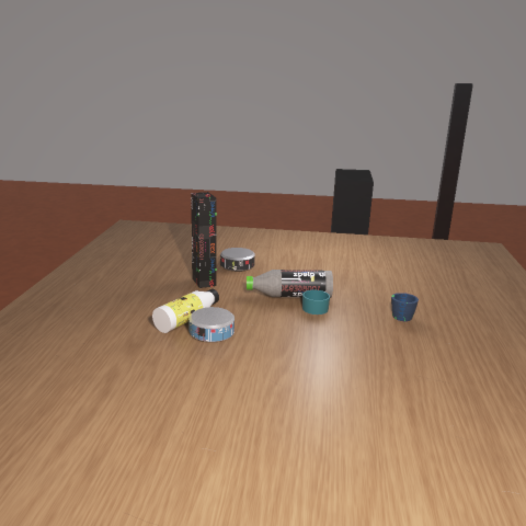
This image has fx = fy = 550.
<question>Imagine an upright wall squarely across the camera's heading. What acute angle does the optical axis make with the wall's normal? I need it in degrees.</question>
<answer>about 21°</answer>
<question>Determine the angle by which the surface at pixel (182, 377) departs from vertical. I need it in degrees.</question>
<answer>about 90°</answer>
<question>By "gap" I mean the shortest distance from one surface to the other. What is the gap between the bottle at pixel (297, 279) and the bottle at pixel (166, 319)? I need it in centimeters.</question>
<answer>about 7.8 centimetres</answer>
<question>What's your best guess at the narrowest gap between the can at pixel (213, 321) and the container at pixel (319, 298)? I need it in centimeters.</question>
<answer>about 16.7 centimetres</answer>
